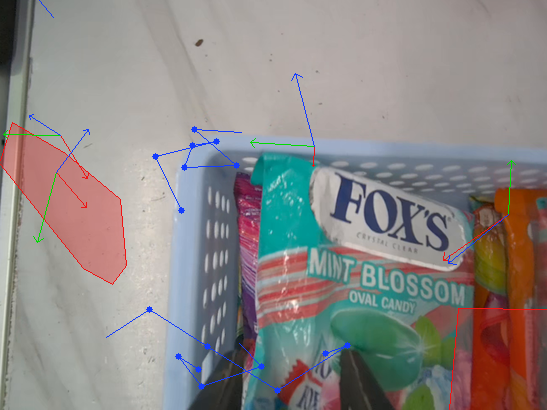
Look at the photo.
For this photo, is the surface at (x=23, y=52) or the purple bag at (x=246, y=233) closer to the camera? The purple bag at (x=246, y=233)
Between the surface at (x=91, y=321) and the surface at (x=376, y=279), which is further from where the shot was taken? The surface at (x=91, y=321)
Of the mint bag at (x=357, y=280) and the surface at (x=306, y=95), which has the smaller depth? The mint bag at (x=357, y=280)
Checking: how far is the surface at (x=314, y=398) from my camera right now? 109 millimetres
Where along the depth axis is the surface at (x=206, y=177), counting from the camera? 128 millimetres
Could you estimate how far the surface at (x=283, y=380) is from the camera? 110 millimetres
